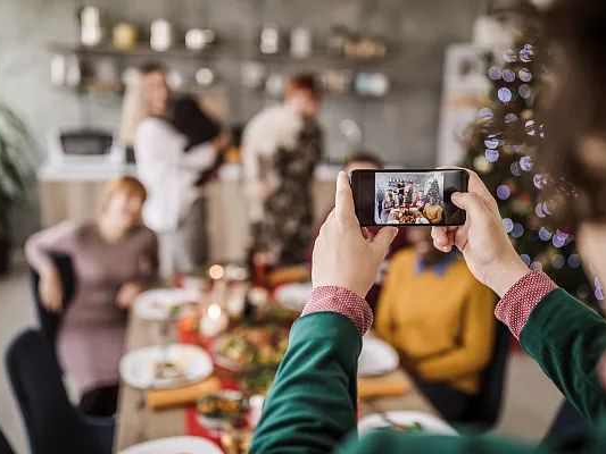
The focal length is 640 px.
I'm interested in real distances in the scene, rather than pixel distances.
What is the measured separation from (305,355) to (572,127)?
1.16 feet

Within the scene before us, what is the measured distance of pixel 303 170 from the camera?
12.3 feet

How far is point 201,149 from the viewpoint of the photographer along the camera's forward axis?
3717 millimetres

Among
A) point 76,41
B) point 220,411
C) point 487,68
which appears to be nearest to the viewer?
point 220,411

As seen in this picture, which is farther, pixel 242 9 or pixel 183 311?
pixel 242 9

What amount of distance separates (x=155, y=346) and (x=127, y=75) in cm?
412

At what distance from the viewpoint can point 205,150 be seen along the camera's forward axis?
12.3ft

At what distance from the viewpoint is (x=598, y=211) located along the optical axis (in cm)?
47

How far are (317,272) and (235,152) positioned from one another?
469 centimetres

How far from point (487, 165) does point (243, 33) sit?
3.24m

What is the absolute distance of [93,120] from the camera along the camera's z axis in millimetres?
5652

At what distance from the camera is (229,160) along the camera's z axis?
5.22 m

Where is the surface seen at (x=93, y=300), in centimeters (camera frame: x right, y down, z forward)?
(-84, 29, 255)

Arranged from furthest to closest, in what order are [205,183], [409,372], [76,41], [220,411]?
[76,41] > [205,183] > [409,372] > [220,411]

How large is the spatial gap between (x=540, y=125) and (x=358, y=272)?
0.91ft

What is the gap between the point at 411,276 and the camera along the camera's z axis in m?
2.36

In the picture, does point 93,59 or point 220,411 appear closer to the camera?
point 220,411

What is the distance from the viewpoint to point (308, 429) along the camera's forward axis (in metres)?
0.62

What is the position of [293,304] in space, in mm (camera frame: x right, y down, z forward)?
(-35, 300, 2457)

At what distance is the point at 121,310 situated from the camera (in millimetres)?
2589

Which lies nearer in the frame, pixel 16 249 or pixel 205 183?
pixel 205 183

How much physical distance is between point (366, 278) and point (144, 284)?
6.91 ft

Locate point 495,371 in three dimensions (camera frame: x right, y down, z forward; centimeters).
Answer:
(66, 50, 219)
